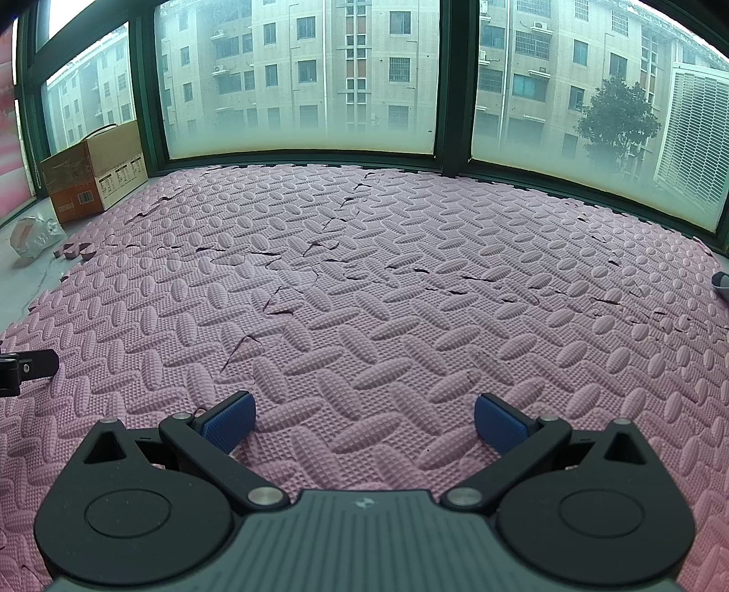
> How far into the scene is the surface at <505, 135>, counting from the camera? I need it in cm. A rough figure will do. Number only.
45
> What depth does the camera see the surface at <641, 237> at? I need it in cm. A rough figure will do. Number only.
34
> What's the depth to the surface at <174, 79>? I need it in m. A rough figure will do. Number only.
0.49
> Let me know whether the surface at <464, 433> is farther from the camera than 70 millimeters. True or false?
true
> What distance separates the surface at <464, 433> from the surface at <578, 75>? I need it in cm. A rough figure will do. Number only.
55
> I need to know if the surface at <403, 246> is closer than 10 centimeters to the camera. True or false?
false
